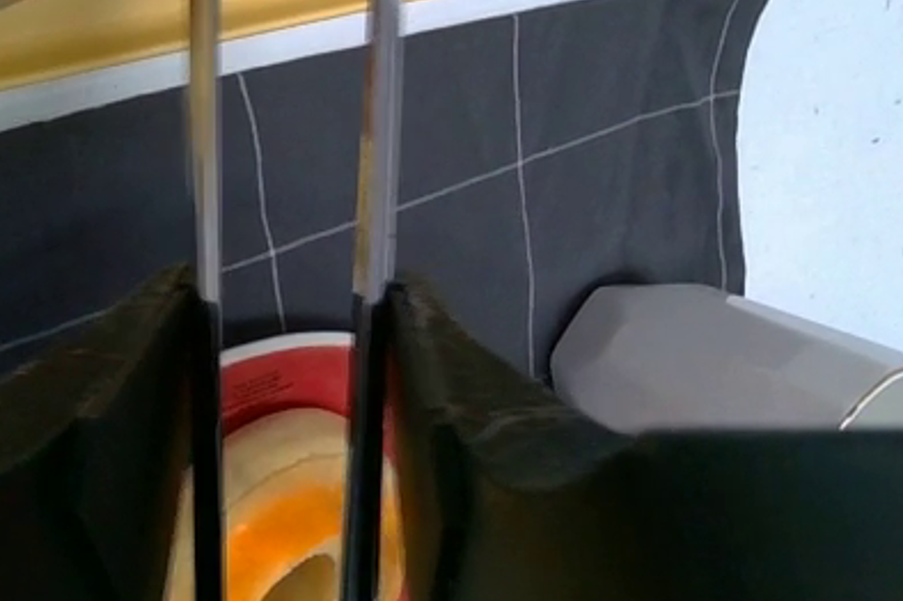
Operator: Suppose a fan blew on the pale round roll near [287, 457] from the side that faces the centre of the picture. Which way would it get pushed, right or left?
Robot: left
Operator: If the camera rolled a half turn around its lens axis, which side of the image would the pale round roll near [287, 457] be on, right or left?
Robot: right
